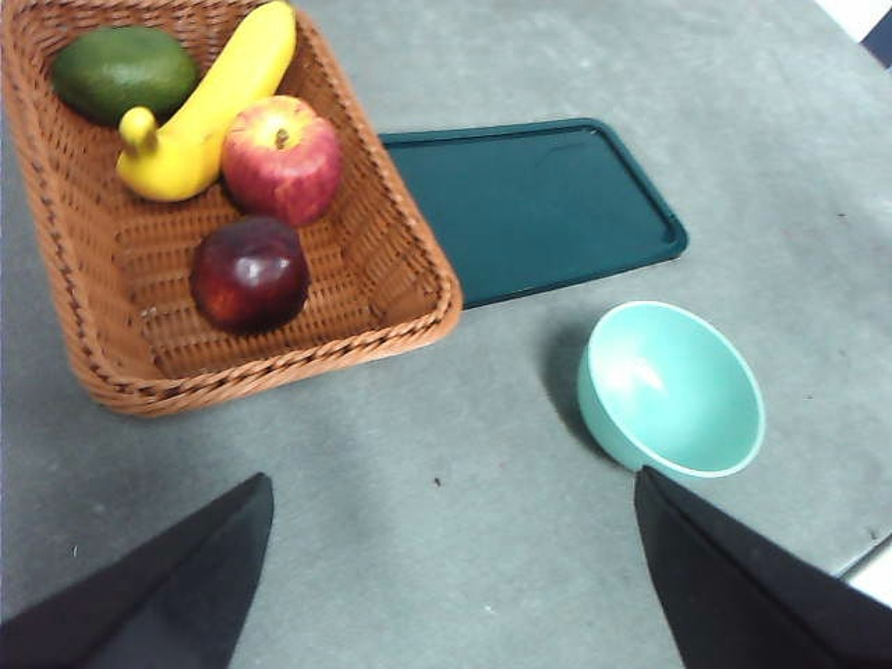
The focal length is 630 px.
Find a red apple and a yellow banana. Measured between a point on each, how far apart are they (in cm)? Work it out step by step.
Red apple: at (282, 156), depth ≈ 36.0 cm
Yellow banana: at (211, 105), depth ≈ 38.4 cm
Difference in the image plane ≈ 6.2 cm
Depth difference = 38.4 - 36.0 = 2.4 cm
Straight-line distance = √(difference in the image plane² + depth difference²) = √(6.2² + 2.4²) = 6.6 cm
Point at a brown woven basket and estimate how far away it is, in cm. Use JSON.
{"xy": [406, 298], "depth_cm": 37.9}
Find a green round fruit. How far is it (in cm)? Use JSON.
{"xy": [123, 71], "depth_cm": 38.0}
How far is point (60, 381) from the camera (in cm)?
33.0
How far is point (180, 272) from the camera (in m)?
0.373
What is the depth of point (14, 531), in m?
0.289
